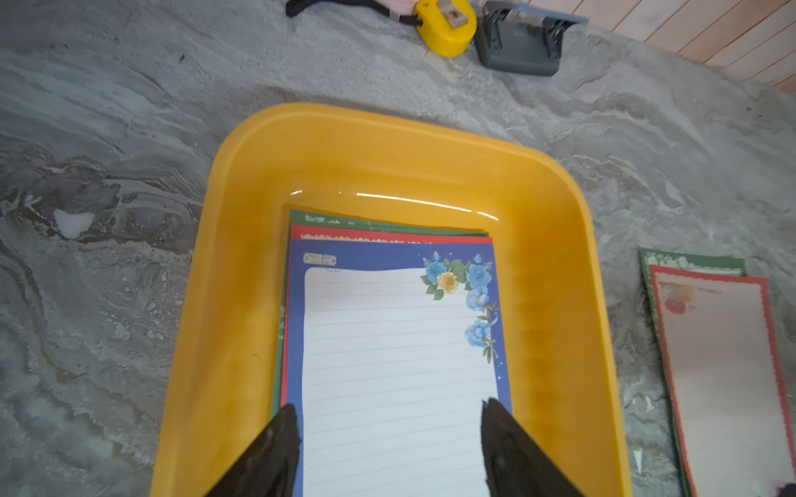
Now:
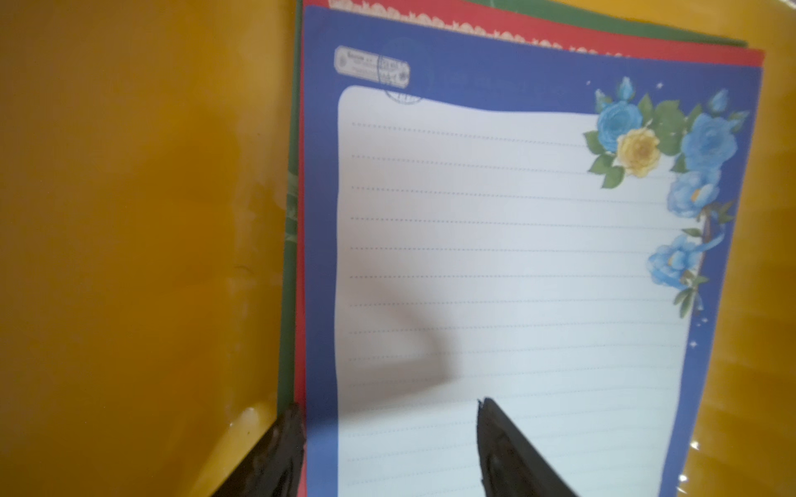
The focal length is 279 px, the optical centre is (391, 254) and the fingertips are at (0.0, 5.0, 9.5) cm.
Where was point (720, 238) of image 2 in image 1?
[496, 319]
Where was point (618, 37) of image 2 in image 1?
[428, 236]
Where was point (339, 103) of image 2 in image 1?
[305, 275]
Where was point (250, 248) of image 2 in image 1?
[260, 344]
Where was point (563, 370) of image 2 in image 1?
[430, 400]
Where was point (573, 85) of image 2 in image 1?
[411, 257]
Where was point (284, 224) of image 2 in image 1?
[278, 330]
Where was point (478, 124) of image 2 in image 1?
[369, 277]
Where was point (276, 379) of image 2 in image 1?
[270, 413]
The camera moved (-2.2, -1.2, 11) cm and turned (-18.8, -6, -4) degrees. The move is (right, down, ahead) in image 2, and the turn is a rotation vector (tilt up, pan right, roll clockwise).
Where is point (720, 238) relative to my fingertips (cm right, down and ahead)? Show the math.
Same point in image 1: (496, 319)
Lens distortion: small
Without the rotation = (496, 319) rotated by (18.8, 6, 4) degrees = (526, 235)
Disparity in x = 526 − 720 = -194 px
Pixels from centre = 526 − 391 = 135 px
Depth = (focal length × move right − pixels from centre × move ahead) ÷ disparity = (279 × (-2.2) − 135 × 11) ÷ (-194) = (-613.8 − 1485) ÷ (-194) = -2098.8 ÷ (-194) = 10.8 cm
Right of the camera = (x − centre x) × depth ÷ focal length = (720 − 391) × 10.8 ÷ 279 = 12.7 cm
Down from the camera = (y − centre y) × depth ÷ focal length = (238 − 254) × 10.8 ÷ 279 = -0.6 cm
From the fingertips = (right, down, depth) − fingertips = (12.7, -0.6, 10.8) − (0.0, 5.0, 9.5) = (12.7, -5.6, 1.3) cm
Between the fingers? no
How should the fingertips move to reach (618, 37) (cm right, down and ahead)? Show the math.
Same point in image 1: (428, 236)
Lens distortion: small
Without the rotation = (428, 236) rotated by (18.8, 6, 4) degrees = (467, 141)
Disparity in x = 467 − 618 = -151 px
Pixels from centre = 467 − 391 = 76 px
Depth = (focal length × move right − pixels from centre × move ahead) ÷ disparity = (279 × (-2.2) − 76 × 11) ÷ (-151) = (-613.8 − 836) ÷ (-151) = -1449.8 ÷ (-151) = 9.6 cm
Right of the camera ≈ 7.9 cm
Down from the camera ≈ -7.0 cm
From the fingertips = (right, down, depth) − fingertips = (7.9, -7.0, 9.6) − (0.0, 5.0, 9.5) = (7.9, -12.0, 0.1) cm
Between the fingers? no
